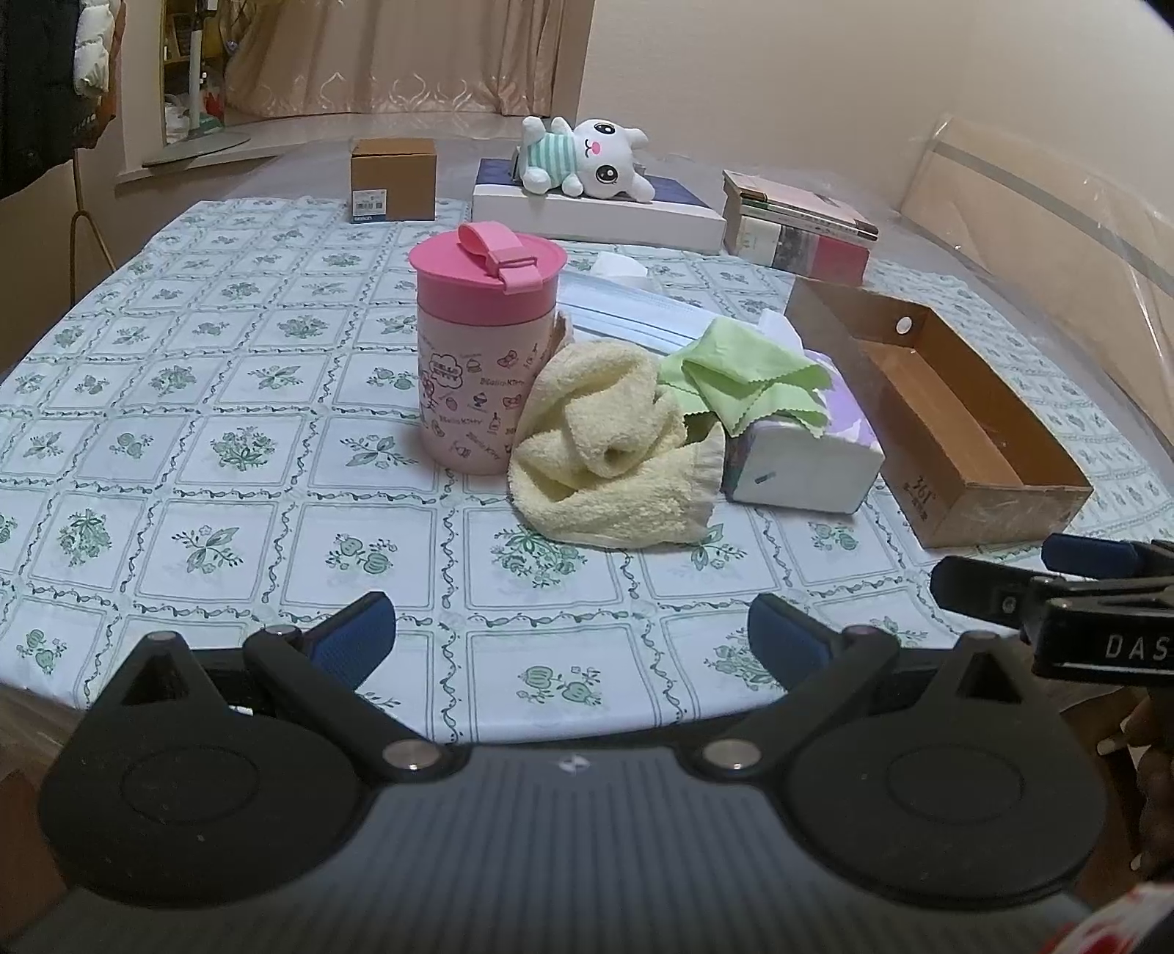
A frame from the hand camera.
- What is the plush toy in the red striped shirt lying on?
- The shirt's stripes are teal and white, not red; it lies on a flat box.
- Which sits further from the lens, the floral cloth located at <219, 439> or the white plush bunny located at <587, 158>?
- The white plush bunny is deeper.
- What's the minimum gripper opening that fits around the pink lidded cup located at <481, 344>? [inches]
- I'd say 3.5 inches.
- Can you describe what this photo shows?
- A table covered with a white and green patterned tablecloth holds a pink tumbler, a crumpled yellow towel, a light green cloth on a tissue pack, a face mask and an open cardboard box. Behind them are a small brown box, a plush toy lying on a flat box and a stack of books. Black gripper parts fill the bottom of the view.
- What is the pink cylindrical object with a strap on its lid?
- A lidded tumbler
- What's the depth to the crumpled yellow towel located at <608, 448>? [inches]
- Looks like 11.7 inches.
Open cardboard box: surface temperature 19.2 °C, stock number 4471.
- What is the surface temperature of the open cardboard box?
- The open cardboard box has a surface temperature of 19.2 °C.
